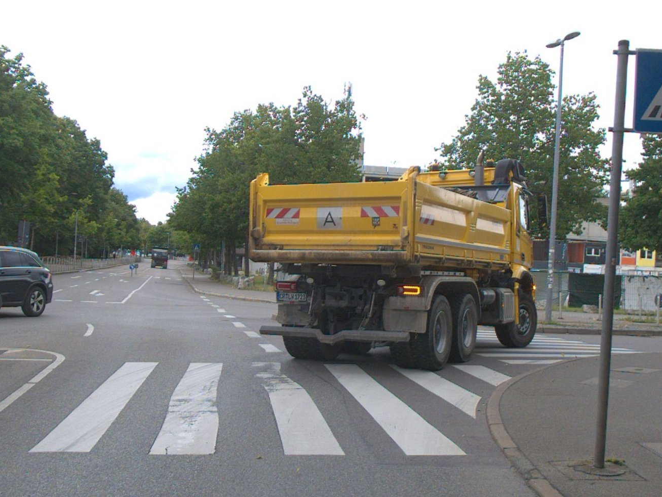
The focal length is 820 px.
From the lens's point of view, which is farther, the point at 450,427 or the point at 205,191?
the point at 205,191

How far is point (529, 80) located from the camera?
122 ft

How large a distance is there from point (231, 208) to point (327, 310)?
1542 inches

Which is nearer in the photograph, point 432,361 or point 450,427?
point 450,427

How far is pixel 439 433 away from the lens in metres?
7.50

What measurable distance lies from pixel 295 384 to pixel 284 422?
252 centimetres

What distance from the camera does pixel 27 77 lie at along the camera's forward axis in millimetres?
55143

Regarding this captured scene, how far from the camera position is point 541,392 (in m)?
9.69

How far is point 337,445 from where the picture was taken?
6.95 metres

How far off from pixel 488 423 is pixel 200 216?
52.9 m

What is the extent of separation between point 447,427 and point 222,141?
2164 inches

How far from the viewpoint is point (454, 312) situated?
12805 millimetres

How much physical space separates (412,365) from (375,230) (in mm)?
2134

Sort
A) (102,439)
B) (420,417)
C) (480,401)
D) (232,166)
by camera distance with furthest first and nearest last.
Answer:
(232,166), (480,401), (420,417), (102,439)

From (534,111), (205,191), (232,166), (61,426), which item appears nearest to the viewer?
(61,426)

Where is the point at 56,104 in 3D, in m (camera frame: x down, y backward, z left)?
(-9.90, -58.60, 19.84)

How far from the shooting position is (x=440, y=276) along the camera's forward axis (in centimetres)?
1211

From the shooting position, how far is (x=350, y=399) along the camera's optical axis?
9259 millimetres

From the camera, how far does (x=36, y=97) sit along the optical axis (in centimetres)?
5585

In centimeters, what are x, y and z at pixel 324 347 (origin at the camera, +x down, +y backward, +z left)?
(145, -1261, 10)

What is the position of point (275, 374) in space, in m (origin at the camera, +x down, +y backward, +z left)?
(1.64, -11.22, 0.76)

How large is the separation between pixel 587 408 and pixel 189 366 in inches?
221

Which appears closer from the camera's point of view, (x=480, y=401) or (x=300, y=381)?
(x=480, y=401)
